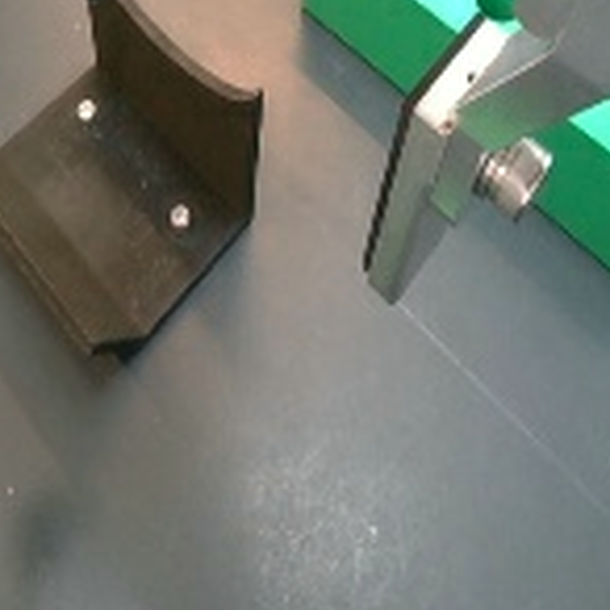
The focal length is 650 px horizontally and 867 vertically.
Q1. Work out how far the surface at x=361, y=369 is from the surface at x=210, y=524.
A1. approx. 0.089 m

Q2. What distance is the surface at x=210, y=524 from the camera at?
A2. approx. 0.283 m

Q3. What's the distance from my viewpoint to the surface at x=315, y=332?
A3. approx. 0.324 m

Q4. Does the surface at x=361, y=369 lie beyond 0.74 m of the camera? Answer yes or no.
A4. no

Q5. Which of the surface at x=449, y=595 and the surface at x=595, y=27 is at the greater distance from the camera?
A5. the surface at x=449, y=595

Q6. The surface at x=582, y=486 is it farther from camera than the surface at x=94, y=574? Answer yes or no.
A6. yes

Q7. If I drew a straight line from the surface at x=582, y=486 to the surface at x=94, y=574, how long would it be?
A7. approx. 0.214 m

